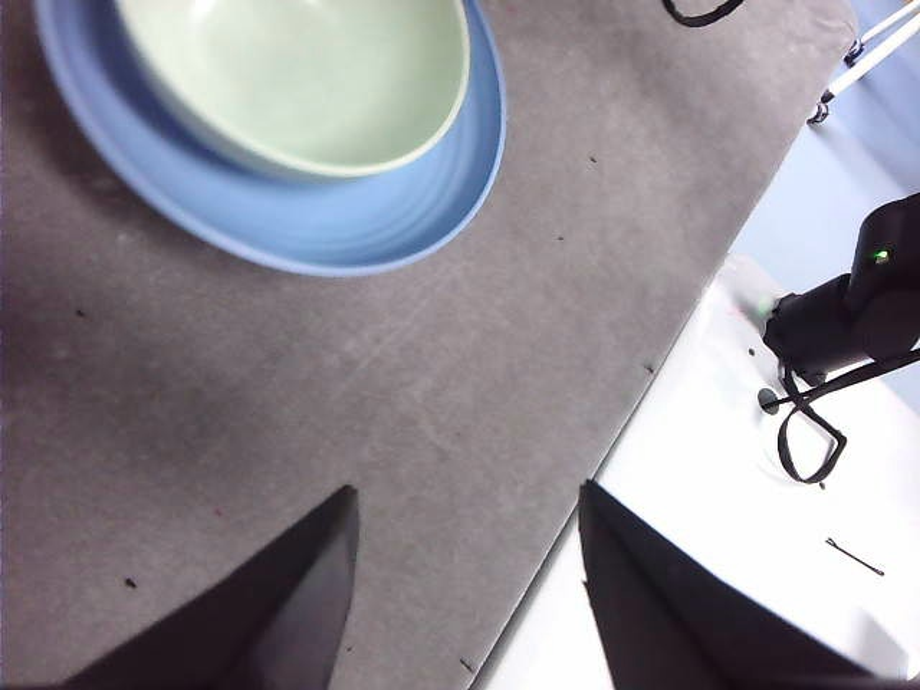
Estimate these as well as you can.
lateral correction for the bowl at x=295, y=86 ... left
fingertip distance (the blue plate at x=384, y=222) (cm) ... 28
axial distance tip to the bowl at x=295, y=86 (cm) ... 30
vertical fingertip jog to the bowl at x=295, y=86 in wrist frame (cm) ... up: 8
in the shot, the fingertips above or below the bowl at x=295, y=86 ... below
